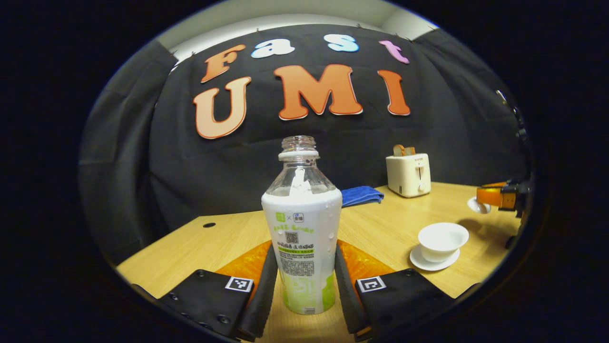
**Question:** Is the surface at x=200, y=175 more remote from the camera than the surface at x=277, y=201?
**Answer:** Yes

**Question:** Is the surface at x=199, y=88 more remote from the camera than the surface at x=313, y=253?
**Answer:** Yes

**Question:** Is the surface at x=308, y=79 more remote from the camera than the surface at x=339, y=250?
**Answer:** Yes

**Question:** Estimate how far from the lens the surface at x=291, y=82 is. A rough figure will do.
**Answer:** 561 mm

